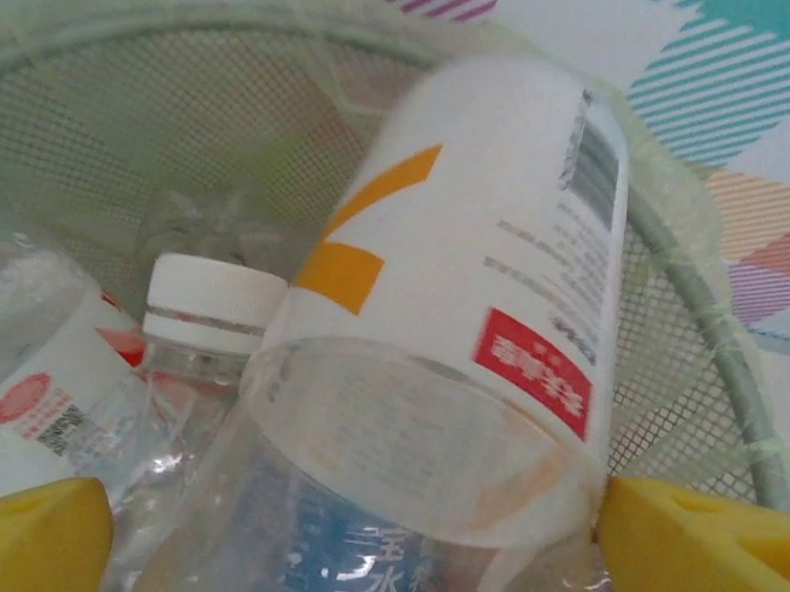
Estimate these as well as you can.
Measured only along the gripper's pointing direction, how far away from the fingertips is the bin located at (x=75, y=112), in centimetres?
9.7 centimetres
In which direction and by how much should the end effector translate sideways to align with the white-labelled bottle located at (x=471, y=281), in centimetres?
1.9 centimetres right
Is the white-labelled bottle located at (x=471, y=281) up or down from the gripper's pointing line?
up
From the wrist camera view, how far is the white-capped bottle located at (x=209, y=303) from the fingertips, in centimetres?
5.4 centimetres
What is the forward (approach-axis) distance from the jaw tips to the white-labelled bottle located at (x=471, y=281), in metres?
0.013 metres
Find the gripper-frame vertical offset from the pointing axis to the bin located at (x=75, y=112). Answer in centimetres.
5.0 centimetres up
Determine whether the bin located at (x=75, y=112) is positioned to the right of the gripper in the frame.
nope
